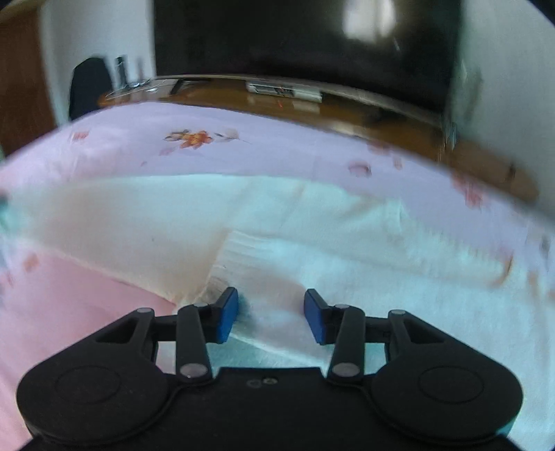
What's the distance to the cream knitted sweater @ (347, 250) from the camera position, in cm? I'd estimate 18.7 cm.
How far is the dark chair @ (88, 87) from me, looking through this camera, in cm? It's about 134.8 cm away.
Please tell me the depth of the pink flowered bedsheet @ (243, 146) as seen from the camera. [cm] 31.0 cm from the camera.
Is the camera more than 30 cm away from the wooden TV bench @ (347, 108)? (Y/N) Y
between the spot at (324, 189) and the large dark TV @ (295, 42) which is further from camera That's the large dark TV @ (295, 42).
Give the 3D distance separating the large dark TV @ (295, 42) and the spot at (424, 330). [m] Just about 0.864 m.
